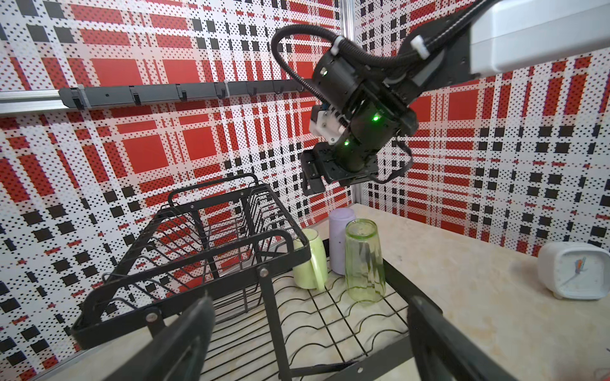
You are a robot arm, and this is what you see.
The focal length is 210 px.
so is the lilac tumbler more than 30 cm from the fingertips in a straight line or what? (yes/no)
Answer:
Yes
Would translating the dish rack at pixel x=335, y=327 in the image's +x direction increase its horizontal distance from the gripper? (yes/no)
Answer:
Yes
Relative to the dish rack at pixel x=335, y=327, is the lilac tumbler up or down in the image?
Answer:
up
